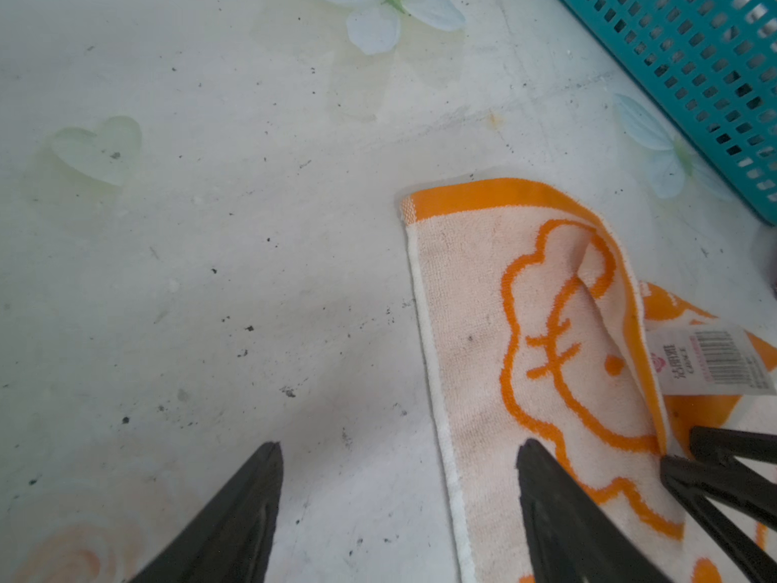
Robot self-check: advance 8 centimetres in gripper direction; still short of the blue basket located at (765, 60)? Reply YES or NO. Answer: YES
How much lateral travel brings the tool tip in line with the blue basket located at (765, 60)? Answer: right by 21.8 centimetres
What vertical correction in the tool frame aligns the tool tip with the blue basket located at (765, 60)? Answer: up by 10.1 centimetres
